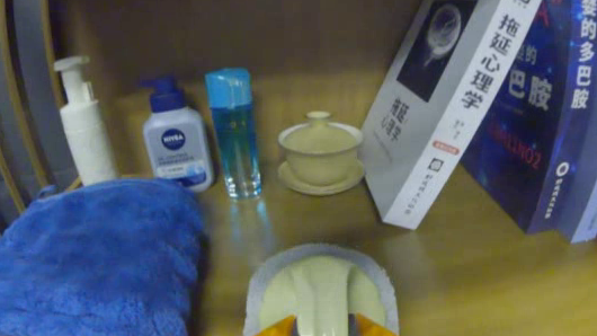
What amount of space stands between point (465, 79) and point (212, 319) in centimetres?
25.7

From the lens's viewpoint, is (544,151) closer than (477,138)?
Yes

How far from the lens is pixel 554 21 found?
0.20 meters

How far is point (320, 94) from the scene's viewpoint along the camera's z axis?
41.3cm

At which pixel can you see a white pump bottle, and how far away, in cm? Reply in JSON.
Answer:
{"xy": [86, 126], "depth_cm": 31.9}

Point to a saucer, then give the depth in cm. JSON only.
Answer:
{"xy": [337, 187], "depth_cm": 34.5}

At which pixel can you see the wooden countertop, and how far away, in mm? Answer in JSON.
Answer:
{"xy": [500, 301], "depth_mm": 209}

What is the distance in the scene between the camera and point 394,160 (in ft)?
1.01

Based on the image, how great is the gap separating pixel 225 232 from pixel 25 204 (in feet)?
0.66

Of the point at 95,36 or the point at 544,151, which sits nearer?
the point at 544,151

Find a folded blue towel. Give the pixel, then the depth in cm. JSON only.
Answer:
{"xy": [83, 267], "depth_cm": 18.8}

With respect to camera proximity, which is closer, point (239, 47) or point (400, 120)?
point (400, 120)

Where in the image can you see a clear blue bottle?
(233,132)

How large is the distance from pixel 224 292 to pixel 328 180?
0.508 ft

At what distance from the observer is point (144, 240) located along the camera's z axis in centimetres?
21.8

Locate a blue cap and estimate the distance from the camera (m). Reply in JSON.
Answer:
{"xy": [165, 98], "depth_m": 0.332}

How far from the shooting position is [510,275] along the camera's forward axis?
0.754ft

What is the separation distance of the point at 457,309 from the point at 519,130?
0.18 metres

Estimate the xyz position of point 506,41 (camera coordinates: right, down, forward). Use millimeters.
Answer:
(147, -107, 221)

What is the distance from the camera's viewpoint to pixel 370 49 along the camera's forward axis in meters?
0.39

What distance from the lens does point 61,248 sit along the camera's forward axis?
0.20m

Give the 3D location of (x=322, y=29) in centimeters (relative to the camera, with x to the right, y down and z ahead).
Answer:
(2.4, -17.3, 37.7)

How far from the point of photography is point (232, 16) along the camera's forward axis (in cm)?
36.3
